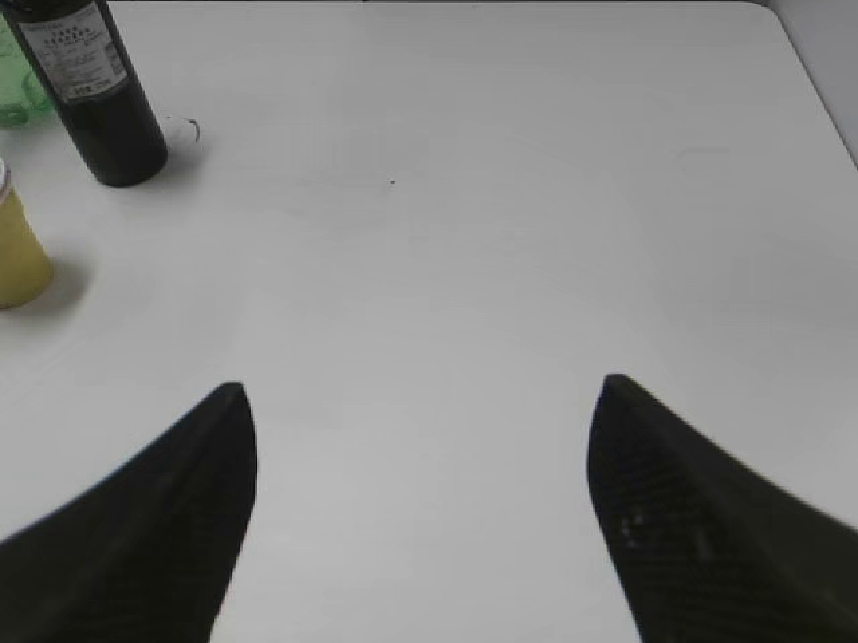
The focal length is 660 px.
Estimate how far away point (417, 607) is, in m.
0.31
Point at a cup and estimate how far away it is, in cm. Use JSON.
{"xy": [16, 247], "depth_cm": 40.2}
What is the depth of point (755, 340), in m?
0.39
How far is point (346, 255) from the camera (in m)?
0.44
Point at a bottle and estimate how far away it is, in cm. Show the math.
Location: (94, 87)
Edge pixels: (51, 102), (129, 59)
Apparent size = √((129 - 51)² + (102 - 59)²) = 89 px
Actual size ≈ 5.7 cm
Depth = focal length × actual size / apparent size = 660 × 5.7 / 89 = 42.3 cm
